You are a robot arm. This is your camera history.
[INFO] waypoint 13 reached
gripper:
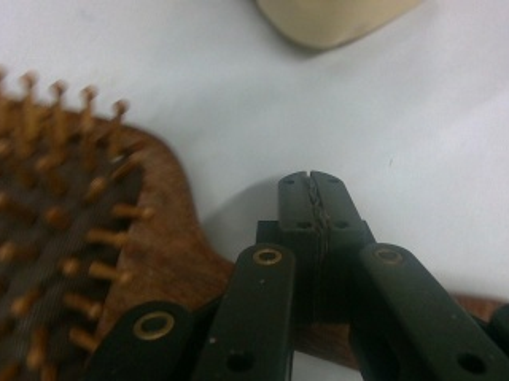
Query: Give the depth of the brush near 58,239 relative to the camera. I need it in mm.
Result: 100 millimetres
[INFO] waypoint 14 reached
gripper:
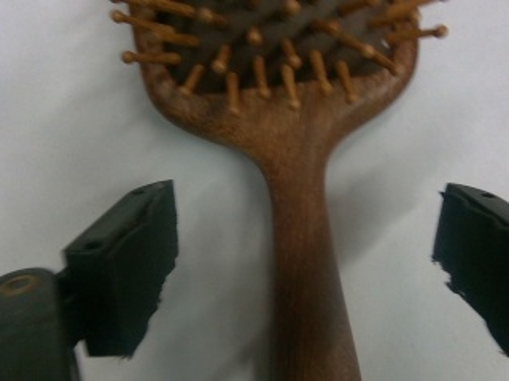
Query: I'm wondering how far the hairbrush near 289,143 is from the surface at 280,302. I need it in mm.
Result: 48 millimetres
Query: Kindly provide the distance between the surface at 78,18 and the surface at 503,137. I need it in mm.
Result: 145 millimetres
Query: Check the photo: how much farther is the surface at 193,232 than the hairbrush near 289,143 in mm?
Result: 22 millimetres
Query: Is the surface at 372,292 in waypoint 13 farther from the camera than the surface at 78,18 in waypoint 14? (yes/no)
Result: No
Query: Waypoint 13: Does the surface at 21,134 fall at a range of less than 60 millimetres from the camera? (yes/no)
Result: No
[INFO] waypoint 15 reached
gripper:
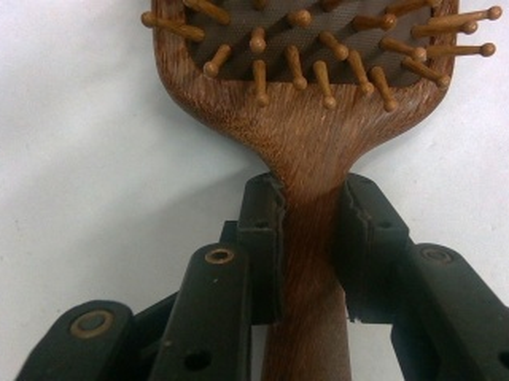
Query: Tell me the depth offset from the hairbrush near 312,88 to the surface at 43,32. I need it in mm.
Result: 20 millimetres
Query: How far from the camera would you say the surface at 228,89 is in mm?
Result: 83 millimetres
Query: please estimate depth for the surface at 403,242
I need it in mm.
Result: 67 millimetres
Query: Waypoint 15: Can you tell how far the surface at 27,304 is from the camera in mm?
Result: 107 millimetres
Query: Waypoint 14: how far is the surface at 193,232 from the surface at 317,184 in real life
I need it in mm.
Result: 45 millimetres
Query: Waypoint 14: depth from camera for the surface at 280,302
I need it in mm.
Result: 105 millimetres
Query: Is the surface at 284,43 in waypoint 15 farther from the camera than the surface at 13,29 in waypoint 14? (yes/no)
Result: No
